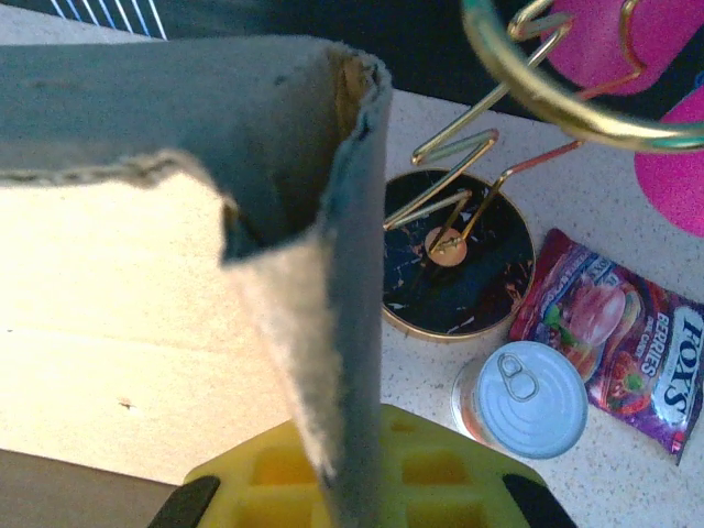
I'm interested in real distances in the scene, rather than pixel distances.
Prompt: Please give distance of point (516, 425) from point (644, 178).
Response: approximately 0.170 metres

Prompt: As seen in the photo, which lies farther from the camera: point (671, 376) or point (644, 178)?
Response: point (671, 376)

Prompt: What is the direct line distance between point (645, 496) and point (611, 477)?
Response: approximately 0.027 metres

